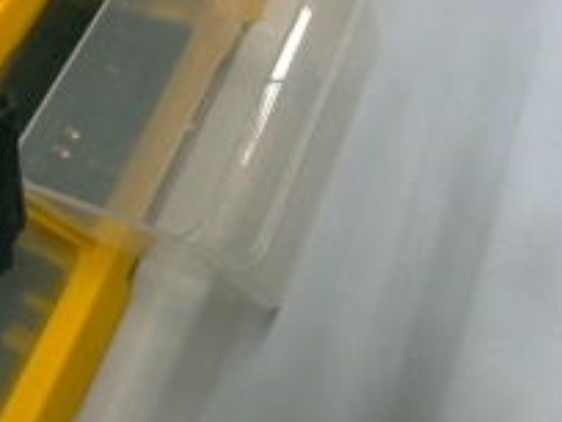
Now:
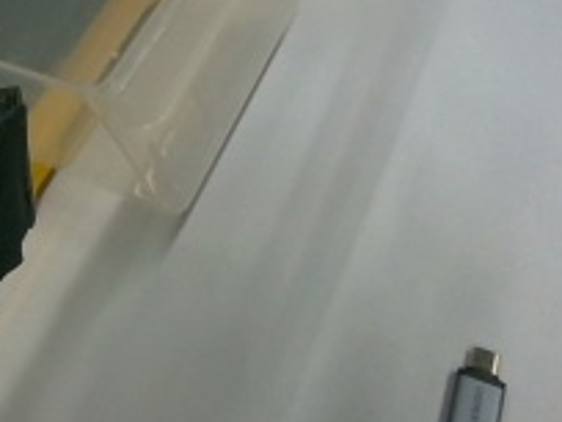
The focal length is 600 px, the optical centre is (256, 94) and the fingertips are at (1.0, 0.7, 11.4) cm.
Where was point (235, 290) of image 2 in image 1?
[343, 377]
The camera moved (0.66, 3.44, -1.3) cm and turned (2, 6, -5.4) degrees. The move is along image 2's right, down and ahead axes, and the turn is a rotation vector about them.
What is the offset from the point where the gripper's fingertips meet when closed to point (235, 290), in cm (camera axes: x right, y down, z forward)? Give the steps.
Match in image 1: (343, 377)
Lens distortion: small
With the camera's turn undone = (343, 377) rotated by (-2, -6, 5.4) degrees = (252, 405)
Disparity in y = 405 - 290 = 115 px
Pixels from centre = 405 - 94 = 311 px
Depth = (focal length * move down - pixels from centre * move ahead) / disparity = (600 * 3.44 - 311 * (-1.3)) / 115 = (2064 - (-404.3)) / 115 = 2468.3 / 115 = 21.5 cm
Right of the camera = (x - centre x) * depth / focal length = (235 - 256) * 21.5 / 600 = -0.8 cm
Down from the camera = (y - centre y) * depth / focal length = (290 - 94) * 21.5 / 600 = 7.0 cm
From the fingertips = (right, down, depth) - fingertips = (-0.8, 7.0, 21.5) - (1.0, 0.7, 11.4) = (-1.8, 6.3, 10.1) cm
Between the fingers? no
